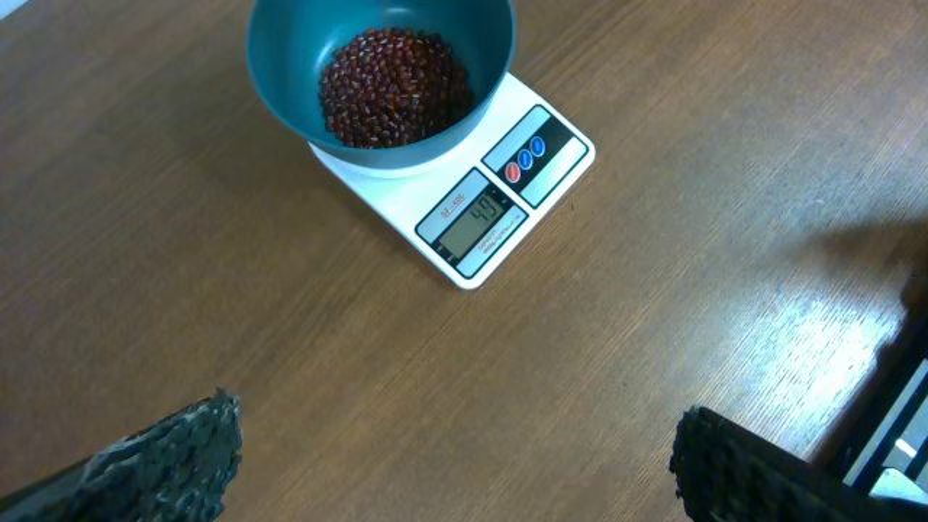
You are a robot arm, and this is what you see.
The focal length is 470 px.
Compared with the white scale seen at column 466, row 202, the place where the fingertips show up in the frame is lower.
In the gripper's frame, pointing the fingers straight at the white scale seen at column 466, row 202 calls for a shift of 0.1 cm to the right and 4.2 cm down.
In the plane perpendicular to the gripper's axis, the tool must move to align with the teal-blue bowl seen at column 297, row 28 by 11.8 cm to the left and 7.5 cm up.
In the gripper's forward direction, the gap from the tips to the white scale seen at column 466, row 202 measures 26.3 cm.
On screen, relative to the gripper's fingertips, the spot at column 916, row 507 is lower.
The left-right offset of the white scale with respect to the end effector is 0.1 cm to the right.
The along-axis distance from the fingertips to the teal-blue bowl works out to 29.9 cm.
